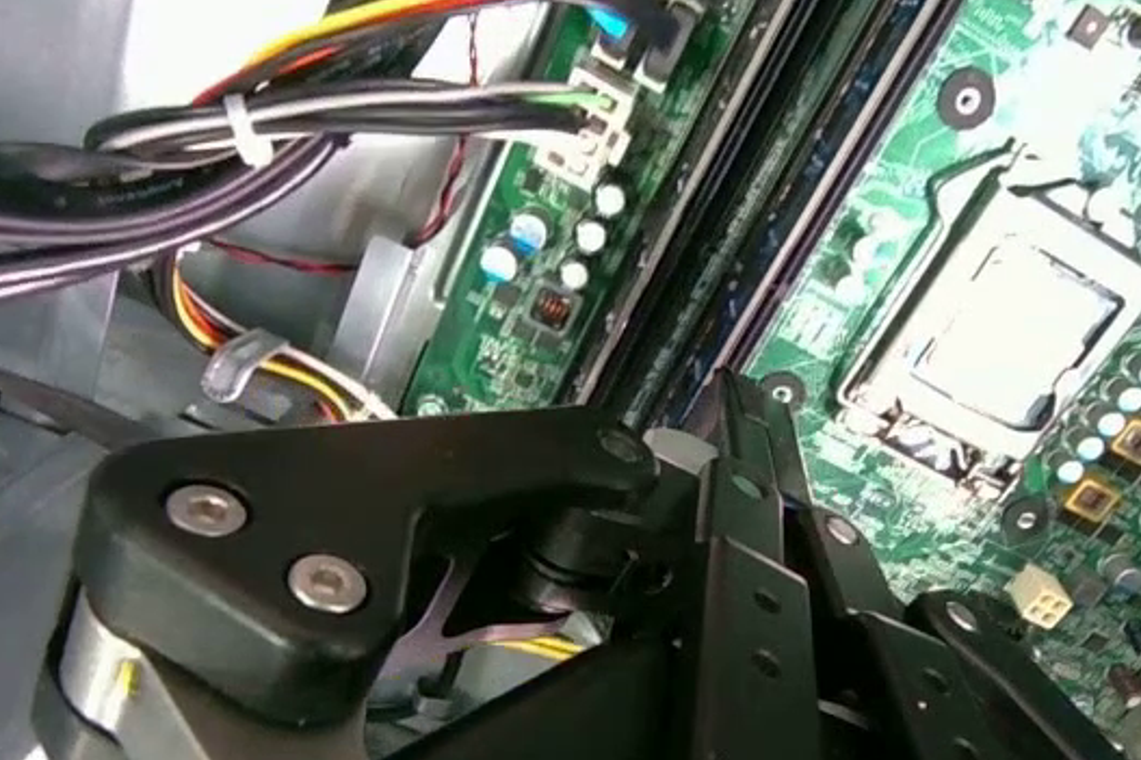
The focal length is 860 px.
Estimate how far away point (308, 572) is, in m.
0.07
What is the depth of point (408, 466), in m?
0.09
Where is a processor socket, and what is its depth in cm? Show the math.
Location: (1020, 295)
Edge pixels: (953, 436), (1073, 186)
Size in the image = sqrt((1073 - 953)^2 + (436 - 186)^2) = 277 px
Physical size: about 6.1 cm
Distance from the camera = focal length * physical size / size in the image = 860 * 6.1 / 277 = 18.9 cm
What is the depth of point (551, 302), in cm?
19.1
